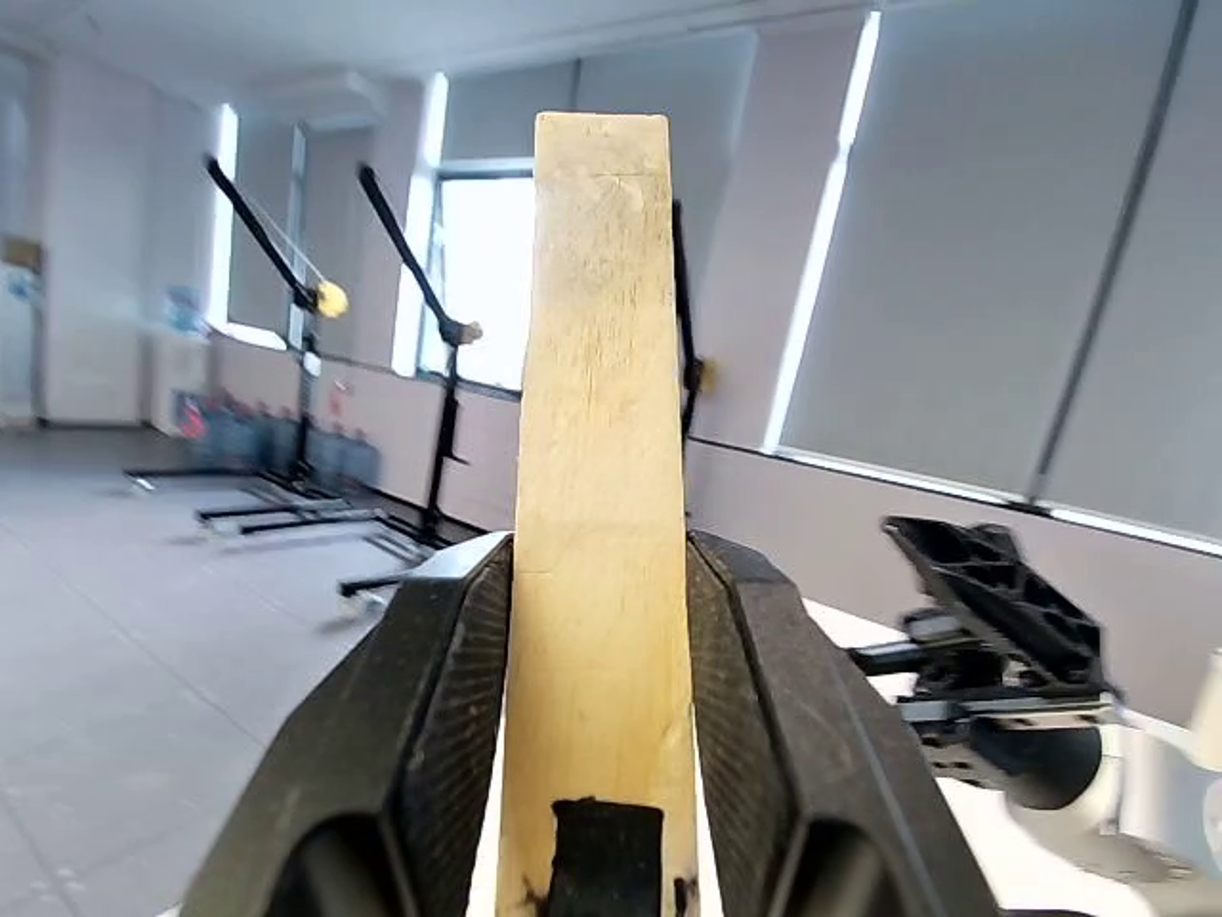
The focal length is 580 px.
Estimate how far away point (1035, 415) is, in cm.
196.0
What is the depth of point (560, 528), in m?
0.099
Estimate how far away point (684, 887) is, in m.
0.081
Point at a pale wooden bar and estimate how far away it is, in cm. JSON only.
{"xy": [602, 325], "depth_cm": 11.3}
